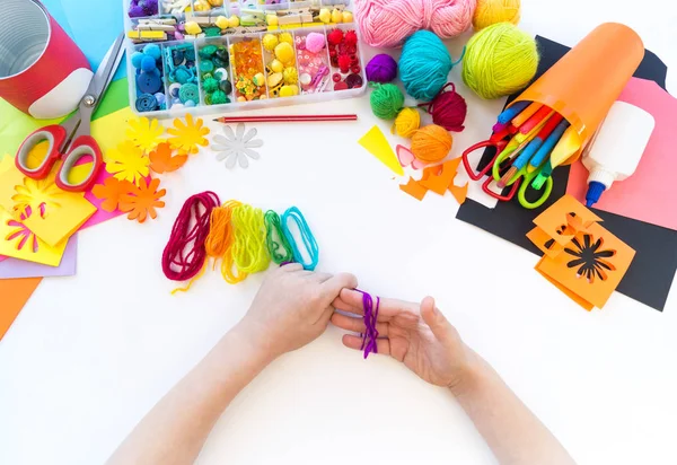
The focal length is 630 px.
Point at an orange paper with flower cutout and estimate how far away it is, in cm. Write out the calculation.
Location: (580, 253)
Edge pixels: (547, 209), (610, 295)
Size in the image = sqrt((610 - 547)^2 + (295 - 209)^2) = 107 px
Actual size: about 12.4 cm
Depth = focal length * actual size / size in the image = 630 * 12.4 / 107 = 73.0 cm
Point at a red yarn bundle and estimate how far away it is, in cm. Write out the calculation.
Location: (188, 237)
Edge pixels: (174, 280), (207, 191)
Size in the image = sqrt((207 - 174)^2 + (280 - 191)^2) = 95 px
Actual size: about 11.0 cm
Depth = focal length * actual size / size in the image = 630 * 11.0 / 95 = 72.9 cm
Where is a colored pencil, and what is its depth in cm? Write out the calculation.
Location: (284, 119)
Edge pixels: (214, 120), (357, 117)
Size in the image = sqrt((357 - 214)^2 + (120 - 117)^2) = 143 px
Actual size: about 17.4 cm
Depth = focal length * actual size / size in the image = 630 * 17.4 / 143 = 76.7 cm
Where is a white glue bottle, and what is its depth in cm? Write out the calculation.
Location: (616, 148)
Edge pixels: (586, 204), (639, 108)
Size in the image = sqrt((639 - 586)^2 + (204 - 108)^2) = 110 px
Actual size: about 12.9 cm
Depth = focal length * actual size / size in the image = 630 * 12.9 / 110 = 73.9 cm
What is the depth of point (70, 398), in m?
0.69
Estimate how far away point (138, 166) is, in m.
0.75
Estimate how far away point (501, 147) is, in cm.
75.1
